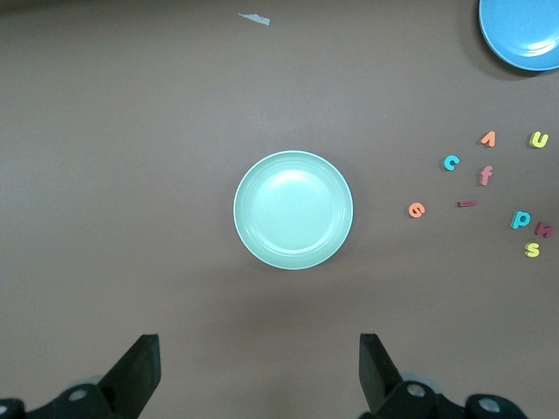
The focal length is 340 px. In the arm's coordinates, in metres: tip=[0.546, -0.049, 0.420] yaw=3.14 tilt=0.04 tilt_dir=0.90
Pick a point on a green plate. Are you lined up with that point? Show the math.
Green plate: pixel (293, 209)
Going straight down, the gripper lands at: (282, 220)
Error right in the picture ≈ 0.019 m
Error up in the picture ≈ 0.017 m
Picture right, in the arm's axes = (cos(yaw), sin(yaw)) = (cos(3.14), sin(3.14)) = (-1.000, 0.002)
Picture up, in the arm's axes = (-sin(yaw), cos(yaw)) = (-0.002, -1.000)
Move = error right × picture right + error up × picture up = 0.019 × (-1.000, 0.002) + 0.017 × (-0.002, -1.000) = (-0.019, -0.017) m
Target = tip + move = (0.546, -0.049) + (-0.019, -0.017) = (0.527, -0.066) m
Length of the move = √((-0.019)² + (-0.017)²) = 0.025 m
Lined up (within 0.02 m)? 0.025 ≥ 0.02, so no
